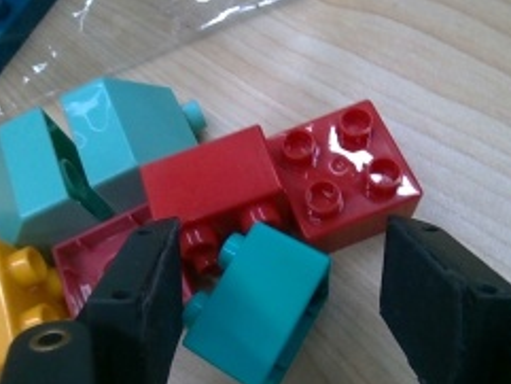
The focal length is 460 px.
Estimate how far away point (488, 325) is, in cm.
6.7
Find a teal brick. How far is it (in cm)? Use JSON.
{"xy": [257, 304], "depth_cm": 9.7}
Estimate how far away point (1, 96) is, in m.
0.170
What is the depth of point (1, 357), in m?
0.101
